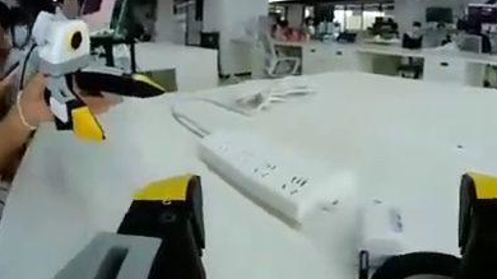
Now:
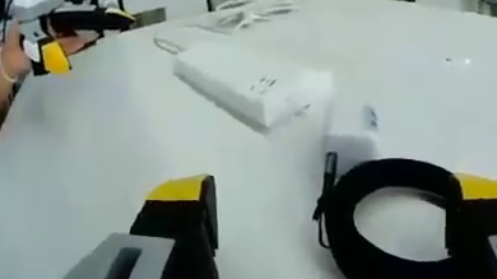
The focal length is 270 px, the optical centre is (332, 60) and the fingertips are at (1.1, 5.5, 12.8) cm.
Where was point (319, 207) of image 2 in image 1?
out of view
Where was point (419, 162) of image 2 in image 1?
[440, 254]
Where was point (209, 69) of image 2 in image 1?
[239, 163]
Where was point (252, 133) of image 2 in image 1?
[284, 226]
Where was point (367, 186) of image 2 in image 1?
[396, 276]
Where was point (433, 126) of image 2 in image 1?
[450, 218]
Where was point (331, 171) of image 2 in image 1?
[365, 267]
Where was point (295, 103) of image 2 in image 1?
[324, 200]
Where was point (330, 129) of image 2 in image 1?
[362, 233]
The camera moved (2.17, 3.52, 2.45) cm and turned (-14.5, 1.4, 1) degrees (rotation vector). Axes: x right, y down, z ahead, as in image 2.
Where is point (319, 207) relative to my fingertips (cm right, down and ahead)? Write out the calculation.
Same point in image 1: out of view, so can't triangulate
Depth ≈ 12.2 cm
Right of the camera ≈ -0.7 cm
Down from the camera ≈ 7.5 cm
Offset = (right, down, depth) - fingertips = (-0.7, 7.5, 12.2) - (1.1, 5.5, 12.8) = (-1.8, 2.0, -0.6) cm
Between the fingers? no
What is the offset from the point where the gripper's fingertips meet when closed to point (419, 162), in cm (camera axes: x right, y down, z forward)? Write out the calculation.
Same point in image 1: (440, 254)
Lens distortion: too large to triangulate
Depth ≈ 15.3 cm
Right of the camera ≈ 5.4 cm
Down from the camera ≈ 6.4 cm
Offset = (right, down, depth) - fingertips = (5.4, 6.4, 15.3) - (1.1, 5.5, 12.8) = (4.3, 0.9, 2.5) cm
Between the fingers? no
